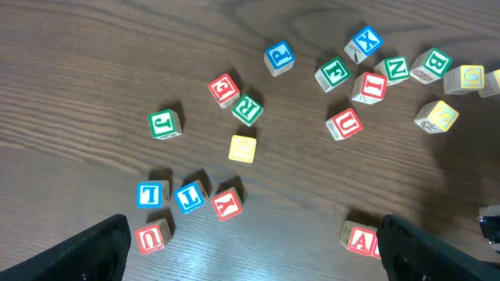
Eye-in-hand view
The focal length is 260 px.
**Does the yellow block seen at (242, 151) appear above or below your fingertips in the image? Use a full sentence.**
The yellow block seen at (242, 151) appears above the fingertips in the image.

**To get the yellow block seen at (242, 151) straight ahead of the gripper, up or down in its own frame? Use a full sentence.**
In the end effector's frame, the vertical direction toward the yellow block seen at (242, 151) is down.

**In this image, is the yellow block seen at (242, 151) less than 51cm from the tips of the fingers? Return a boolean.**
true

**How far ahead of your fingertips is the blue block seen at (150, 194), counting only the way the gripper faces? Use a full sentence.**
The remaining forward travel before the fingers are even with the blue block seen at (150, 194) is 17.8cm.

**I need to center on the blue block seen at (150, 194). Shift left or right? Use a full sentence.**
In the photo, the blue block seen at (150, 194) is found to the left of the gripper.

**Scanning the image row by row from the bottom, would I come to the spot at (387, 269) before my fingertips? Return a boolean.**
True.

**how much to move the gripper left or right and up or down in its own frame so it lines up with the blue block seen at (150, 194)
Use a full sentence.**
Aligning the claw with the blue block seen at (150, 194) in the gripper's own frame takes 12.4cm to the left and 12.3cm down.

